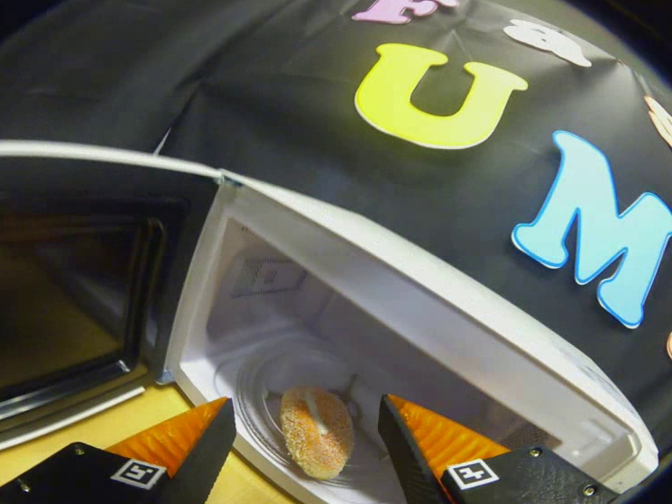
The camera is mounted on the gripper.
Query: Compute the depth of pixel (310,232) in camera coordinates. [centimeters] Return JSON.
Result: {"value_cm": 16.0}
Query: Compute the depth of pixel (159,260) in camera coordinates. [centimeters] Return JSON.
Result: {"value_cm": 17.3}
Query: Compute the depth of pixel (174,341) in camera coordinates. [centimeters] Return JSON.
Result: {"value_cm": 22.7}
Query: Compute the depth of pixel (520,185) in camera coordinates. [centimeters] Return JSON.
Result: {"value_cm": 43.7}
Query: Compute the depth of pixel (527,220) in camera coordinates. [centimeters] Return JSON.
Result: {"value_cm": 43.3}
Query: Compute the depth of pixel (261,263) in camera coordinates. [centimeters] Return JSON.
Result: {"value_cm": 27.8}
